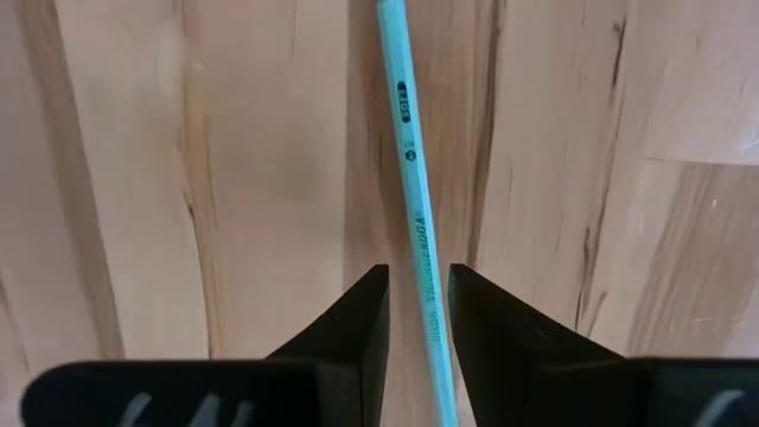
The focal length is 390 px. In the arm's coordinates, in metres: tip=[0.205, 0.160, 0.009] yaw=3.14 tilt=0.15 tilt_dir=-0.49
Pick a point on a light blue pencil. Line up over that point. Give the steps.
Light blue pencil: pixel (413, 203)
Spot straight below the gripper: (426, 260)
Error right in the picture ≈ -0.004 m
Error up in the picture ≈ 0.019 m
Picture right, in the arm's axes = (cos(yaw), sin(yaw)) = (cos(3.14), sin(3.14)) = (-1.000, 0.002)
Picture up, in the arm's axes = (-sin(yaw), cos(yaw)) = (-0.002, -1.000)
Move = error right × picture right + error up × picture up = -0.004 × (-1.000, 0.002) + 0.019 × (-0.002, -1.000) = (0.004, -0.019) m
Goal = tip + move = (0.205, 0.160) + (0.004, -0.019) = (0.209, 0.141) m
Distance to move = √(0.004² + (-0.019)²) = 0.019 m
Lined up already (within 0.02 m)? 0.019 < 0.02, so yes
